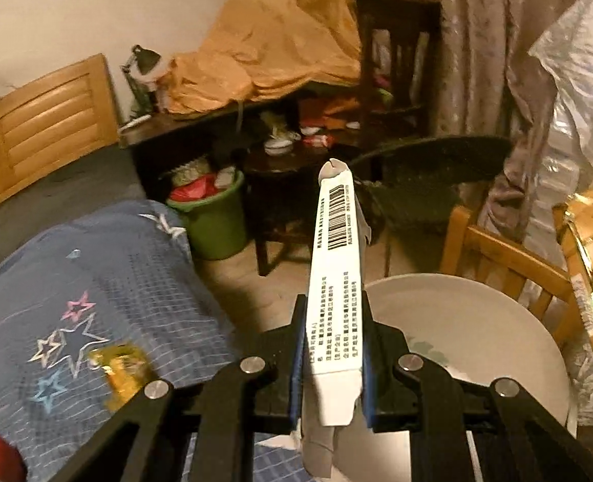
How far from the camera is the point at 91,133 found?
142.6 cm

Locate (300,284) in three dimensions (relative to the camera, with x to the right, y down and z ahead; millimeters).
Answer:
(15, 166, 1205)

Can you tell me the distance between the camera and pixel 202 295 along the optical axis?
1.615ft

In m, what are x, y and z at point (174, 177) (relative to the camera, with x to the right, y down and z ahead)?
(-0.503, -0.251, 1.212)

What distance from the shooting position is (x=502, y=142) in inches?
24.46

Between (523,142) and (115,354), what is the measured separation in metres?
1.296

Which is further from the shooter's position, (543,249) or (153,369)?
(543,249)

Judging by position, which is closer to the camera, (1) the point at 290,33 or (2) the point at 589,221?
(2) the point at 589,221

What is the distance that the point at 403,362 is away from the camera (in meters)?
0.078

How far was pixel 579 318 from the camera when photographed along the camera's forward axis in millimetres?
273

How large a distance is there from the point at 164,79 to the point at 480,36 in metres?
1.521

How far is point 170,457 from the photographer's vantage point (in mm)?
54

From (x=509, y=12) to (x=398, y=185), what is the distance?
2.649ft

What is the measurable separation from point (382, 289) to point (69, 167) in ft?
5.496

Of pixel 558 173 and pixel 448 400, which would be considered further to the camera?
pixel 558 173

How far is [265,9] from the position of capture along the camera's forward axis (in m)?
1.237

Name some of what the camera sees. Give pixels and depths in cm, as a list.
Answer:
- white box (336, 280): 11.0 cm
- bed (74, 300): 43.3 cm

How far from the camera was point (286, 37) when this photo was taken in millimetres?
1220
